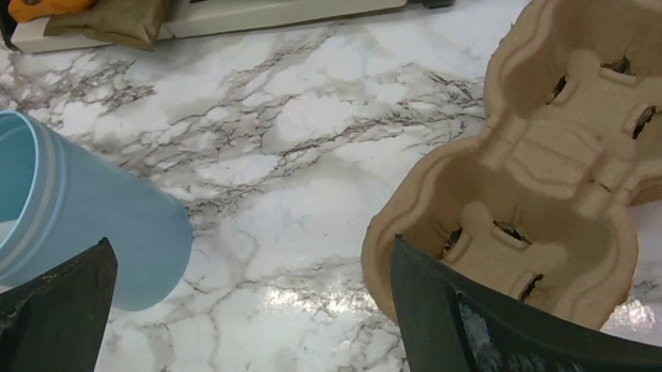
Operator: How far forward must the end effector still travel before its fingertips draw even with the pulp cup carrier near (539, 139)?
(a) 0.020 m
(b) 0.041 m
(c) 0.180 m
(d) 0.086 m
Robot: d
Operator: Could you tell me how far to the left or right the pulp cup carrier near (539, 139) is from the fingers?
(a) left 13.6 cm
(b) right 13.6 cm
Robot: b
